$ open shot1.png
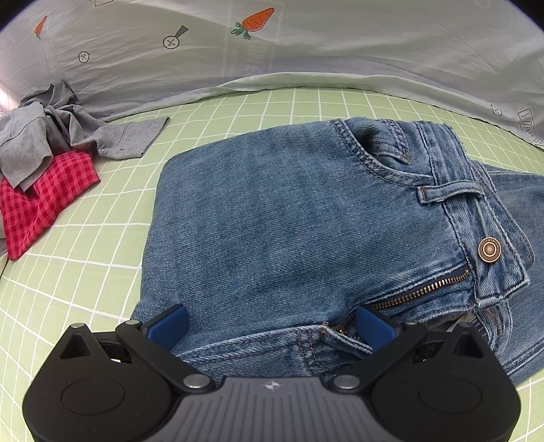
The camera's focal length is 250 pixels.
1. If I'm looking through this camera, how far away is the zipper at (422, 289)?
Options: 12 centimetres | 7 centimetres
12 centimetres
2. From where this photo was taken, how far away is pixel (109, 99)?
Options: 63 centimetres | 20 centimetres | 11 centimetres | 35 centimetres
35 centimetres
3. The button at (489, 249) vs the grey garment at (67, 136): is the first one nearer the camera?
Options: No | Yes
Yes
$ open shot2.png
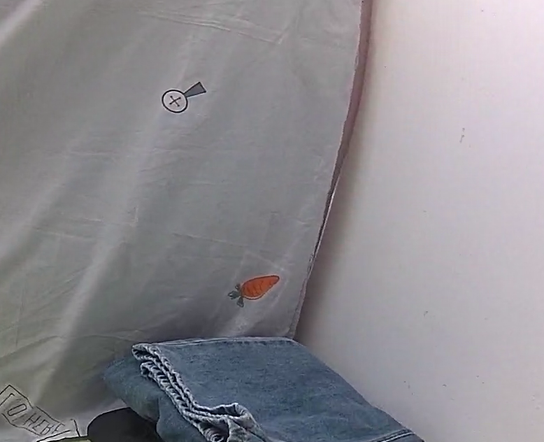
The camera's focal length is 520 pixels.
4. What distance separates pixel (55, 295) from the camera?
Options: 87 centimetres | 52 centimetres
52 centimetres
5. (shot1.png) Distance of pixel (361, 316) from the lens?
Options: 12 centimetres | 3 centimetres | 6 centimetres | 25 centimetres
12 centimetres
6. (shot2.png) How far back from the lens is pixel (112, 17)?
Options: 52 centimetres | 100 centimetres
52 centimetres
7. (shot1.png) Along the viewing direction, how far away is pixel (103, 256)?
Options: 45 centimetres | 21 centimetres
21 centimetres
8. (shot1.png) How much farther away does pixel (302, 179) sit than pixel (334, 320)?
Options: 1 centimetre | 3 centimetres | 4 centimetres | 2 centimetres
4 centimetres
